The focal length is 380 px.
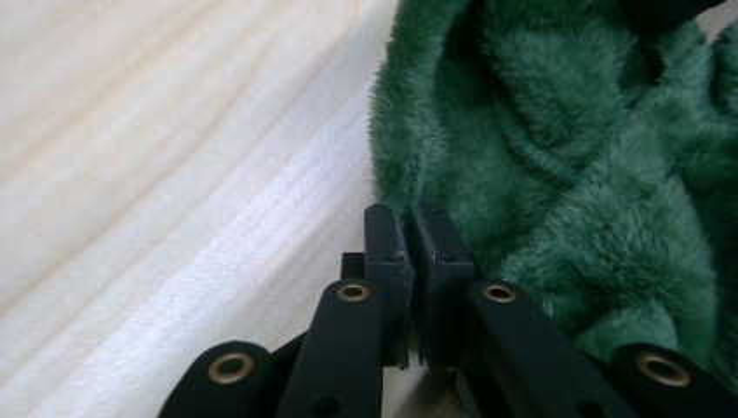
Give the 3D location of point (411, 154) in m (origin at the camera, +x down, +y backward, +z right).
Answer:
(-0.015, -0.100, 0.011)

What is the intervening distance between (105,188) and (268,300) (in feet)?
0.208

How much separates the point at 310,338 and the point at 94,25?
14.9 cm

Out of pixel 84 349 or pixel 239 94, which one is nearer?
pixel 84 349

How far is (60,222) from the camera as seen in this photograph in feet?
0.374

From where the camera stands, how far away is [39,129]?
12.3 centimetres

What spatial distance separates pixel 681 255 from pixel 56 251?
0.168 metres

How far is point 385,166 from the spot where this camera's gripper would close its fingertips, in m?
0.022

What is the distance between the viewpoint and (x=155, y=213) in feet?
0.385

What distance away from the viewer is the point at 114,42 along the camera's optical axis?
136mm

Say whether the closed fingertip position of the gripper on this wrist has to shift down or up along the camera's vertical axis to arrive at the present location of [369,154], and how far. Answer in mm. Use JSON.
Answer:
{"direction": "up", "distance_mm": 26}

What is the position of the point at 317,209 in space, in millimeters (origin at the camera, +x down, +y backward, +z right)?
(0, -122, -17)

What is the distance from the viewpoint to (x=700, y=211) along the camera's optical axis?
100mm

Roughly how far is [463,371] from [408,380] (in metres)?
0.031

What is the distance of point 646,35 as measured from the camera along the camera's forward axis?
0.346ft

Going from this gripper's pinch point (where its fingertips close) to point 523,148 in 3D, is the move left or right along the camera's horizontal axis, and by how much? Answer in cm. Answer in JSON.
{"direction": "right", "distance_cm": 3.7}

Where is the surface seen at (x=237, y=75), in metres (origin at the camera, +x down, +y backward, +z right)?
(-0.048, -0.136, -0.047)

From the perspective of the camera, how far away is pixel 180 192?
0.394 ft

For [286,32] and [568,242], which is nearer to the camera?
[568,242]

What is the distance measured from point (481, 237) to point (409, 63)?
0.174ft

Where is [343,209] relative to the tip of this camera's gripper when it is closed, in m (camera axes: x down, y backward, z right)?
(-0.007, -0.009, -0.018)

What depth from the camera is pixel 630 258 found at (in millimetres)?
90

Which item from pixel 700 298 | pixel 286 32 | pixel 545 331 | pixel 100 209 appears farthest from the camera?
pixel 286 32

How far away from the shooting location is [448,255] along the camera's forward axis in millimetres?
78

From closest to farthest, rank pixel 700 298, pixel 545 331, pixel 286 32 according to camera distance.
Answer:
pixel 545 331
pixel 700 298
pixel 286 32

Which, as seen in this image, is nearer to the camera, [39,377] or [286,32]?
[39,377]

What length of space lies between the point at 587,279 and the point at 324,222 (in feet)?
0.246
